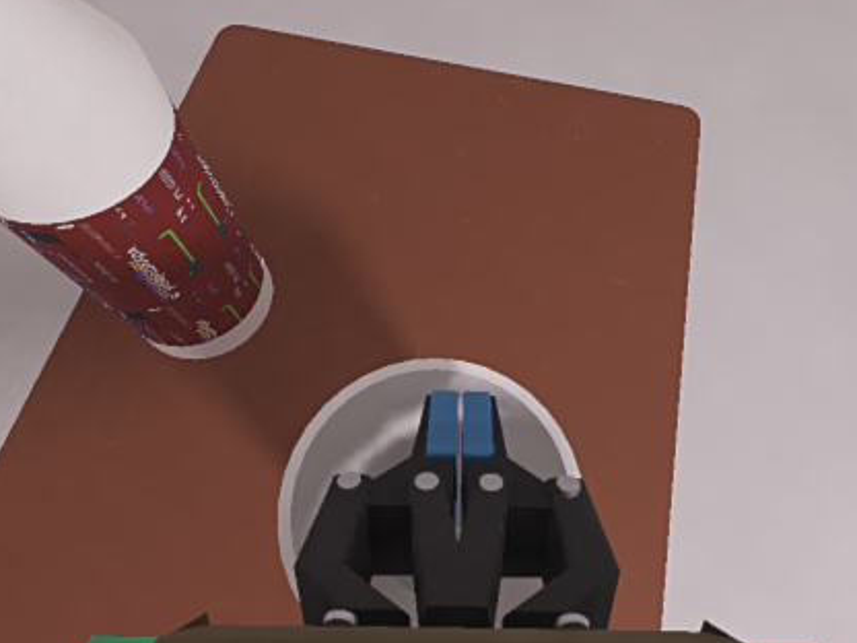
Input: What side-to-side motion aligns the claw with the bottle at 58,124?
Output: Left: 9.6 cm
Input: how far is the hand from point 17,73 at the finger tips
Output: 13.0 cm
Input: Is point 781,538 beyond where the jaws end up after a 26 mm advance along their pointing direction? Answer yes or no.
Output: Yes
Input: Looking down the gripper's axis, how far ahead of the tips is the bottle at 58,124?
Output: 3.1 cm
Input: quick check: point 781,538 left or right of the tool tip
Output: Right
